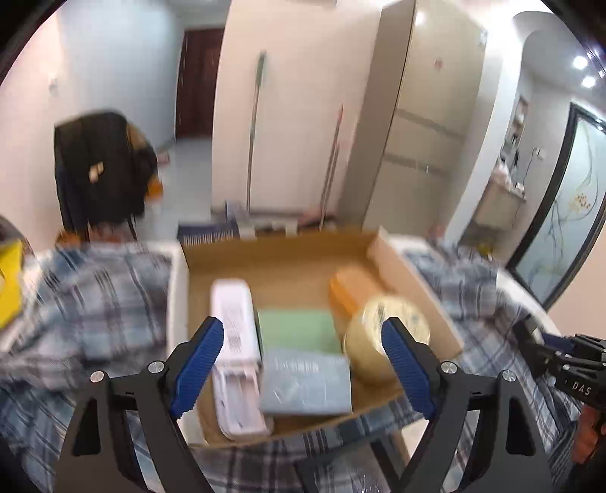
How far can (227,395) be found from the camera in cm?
14.0

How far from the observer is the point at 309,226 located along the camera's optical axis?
5.100 feet

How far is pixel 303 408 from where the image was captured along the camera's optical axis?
0.132 meters

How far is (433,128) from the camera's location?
951 mm

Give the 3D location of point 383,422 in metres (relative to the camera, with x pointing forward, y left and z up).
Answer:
(0.149, -0.067, -0.138)

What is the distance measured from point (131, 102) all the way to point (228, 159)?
5.962 ft

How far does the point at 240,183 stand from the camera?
1.519 metres

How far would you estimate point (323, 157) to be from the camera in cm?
148.7

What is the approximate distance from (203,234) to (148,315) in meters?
1.383

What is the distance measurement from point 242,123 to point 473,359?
1536 millimetres

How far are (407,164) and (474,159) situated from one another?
25.00 inches

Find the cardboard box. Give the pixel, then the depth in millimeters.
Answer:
(413, 281), 235 millimeters

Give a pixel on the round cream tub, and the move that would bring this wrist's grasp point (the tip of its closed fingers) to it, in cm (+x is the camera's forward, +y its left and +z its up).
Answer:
(366,346), offset (2.8, -4.7, -3.2)

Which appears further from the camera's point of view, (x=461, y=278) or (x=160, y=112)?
(x=160, y=112)

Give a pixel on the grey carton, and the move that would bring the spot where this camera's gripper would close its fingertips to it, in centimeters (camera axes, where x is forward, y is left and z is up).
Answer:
(307, 381), offset (1.7, -0.3, -5.4)

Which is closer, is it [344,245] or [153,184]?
[344,245]

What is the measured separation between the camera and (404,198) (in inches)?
48.30

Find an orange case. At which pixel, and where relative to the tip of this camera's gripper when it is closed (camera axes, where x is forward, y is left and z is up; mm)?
[352,288], offset (104, -52, 1)

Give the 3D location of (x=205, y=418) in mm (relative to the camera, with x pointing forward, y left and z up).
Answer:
(129, 71, -118)

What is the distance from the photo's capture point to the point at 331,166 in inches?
51.13

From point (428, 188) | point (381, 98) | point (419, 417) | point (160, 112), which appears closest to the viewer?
point (419, 417)
